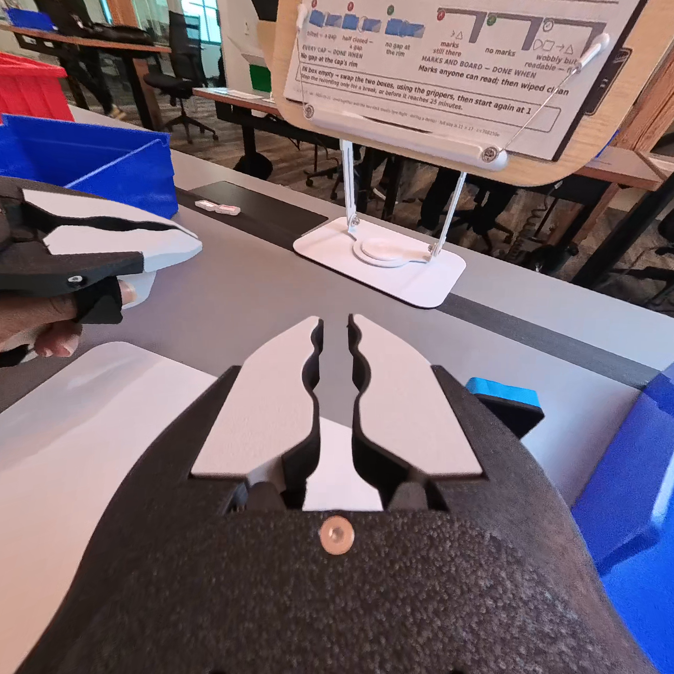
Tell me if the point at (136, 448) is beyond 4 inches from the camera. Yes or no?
yes
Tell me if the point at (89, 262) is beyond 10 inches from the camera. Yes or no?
no
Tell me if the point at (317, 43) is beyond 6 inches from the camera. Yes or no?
yes
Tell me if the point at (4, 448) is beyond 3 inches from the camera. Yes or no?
yes
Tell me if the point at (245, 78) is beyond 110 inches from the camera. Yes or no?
yes
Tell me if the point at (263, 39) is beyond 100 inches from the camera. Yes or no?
no
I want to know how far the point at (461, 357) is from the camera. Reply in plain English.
Depth: 11.3 inches.
